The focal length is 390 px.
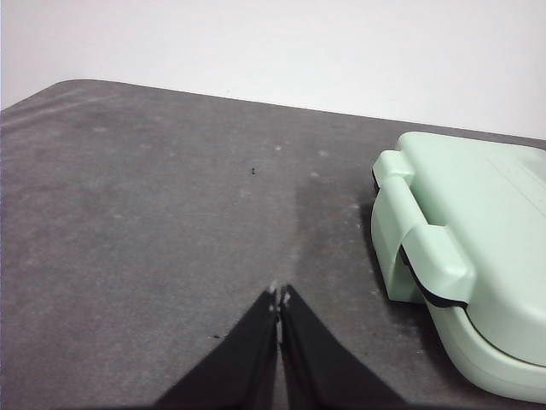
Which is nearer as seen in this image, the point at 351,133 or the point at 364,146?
the point at 364,146

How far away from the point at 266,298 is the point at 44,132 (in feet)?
1.583

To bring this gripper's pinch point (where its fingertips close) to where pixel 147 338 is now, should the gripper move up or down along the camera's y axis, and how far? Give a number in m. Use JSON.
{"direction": "down", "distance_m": 0.055}

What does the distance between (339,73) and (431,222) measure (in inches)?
18.21

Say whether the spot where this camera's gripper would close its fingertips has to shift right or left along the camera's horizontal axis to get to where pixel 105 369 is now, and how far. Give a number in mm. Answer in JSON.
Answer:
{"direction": "left", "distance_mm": 102}

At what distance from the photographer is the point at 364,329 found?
27.8cm

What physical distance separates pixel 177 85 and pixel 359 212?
43.5cm

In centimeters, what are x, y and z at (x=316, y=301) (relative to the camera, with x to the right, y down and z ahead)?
(2.9, 7.3, 29.6)

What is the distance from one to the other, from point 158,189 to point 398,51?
0.478 meters

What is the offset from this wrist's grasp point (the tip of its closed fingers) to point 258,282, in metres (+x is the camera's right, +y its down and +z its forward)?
(-0.018, 0.031, 0.182)

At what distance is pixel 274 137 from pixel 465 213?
1.159 feet

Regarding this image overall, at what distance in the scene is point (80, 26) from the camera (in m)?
0.632

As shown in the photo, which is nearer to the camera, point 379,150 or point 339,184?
point 339,184

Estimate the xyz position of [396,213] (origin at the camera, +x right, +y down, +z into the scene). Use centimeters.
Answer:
(8.8, 0.6, 29.3)

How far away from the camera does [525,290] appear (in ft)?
0.656

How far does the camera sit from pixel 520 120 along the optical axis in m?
0.720

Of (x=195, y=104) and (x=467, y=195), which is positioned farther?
(x=195, y=104)

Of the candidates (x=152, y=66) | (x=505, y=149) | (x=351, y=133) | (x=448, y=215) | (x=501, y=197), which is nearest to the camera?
(x=448, y=215)

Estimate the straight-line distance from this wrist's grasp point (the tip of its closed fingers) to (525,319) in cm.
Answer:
13.9

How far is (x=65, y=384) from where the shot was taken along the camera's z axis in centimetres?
21.6

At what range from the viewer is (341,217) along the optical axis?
1.324 ft

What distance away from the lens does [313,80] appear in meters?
0.681

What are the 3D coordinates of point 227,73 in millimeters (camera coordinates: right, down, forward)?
(-90, -229, 673)

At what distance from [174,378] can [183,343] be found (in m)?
0.025

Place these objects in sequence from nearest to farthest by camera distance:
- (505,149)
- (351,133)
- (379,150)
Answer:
(505,149) → (379,150) → (351,133)

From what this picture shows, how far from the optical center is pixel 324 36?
64.2 cm

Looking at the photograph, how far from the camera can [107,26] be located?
2.076 feet
